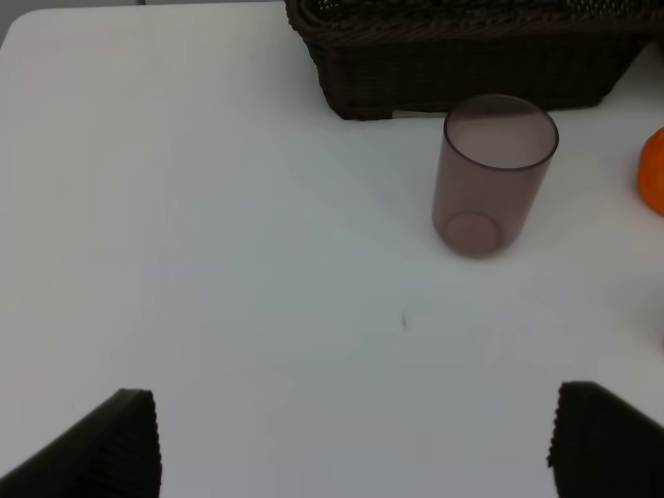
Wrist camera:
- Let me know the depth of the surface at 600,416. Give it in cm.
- Relative to the camera, the surface at 600,416 sits at a depth of 10.2cm.
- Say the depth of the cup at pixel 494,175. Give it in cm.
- The camera depth at the cup at pixel 494,175 is 37.5cm.
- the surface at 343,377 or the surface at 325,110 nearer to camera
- Between the surface at 343,377 and the surface at 325,110, the lens is nearest to the surface at 343,377.
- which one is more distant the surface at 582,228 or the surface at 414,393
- Of the surface at 582,228 and the surface at 414,393, the more remote from the camera is the surface at 582,228.
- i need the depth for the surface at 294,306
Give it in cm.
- Seen from the camera, the surface at 294,306 lies at a depth of 42.7cm.
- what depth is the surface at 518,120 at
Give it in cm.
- The estimated depth of the surface at 518,120 from the camera is 40.4cm.
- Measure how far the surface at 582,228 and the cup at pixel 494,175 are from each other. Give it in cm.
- The real-world distance between the surface at 582,228 and the cup at pixel 494,175 is approximately 13.0cm.
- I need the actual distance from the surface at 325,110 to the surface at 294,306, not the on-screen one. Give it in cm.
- Taking depth into account, the surface at 325,110 and the surface at 294,306 are 20.9cm apart.
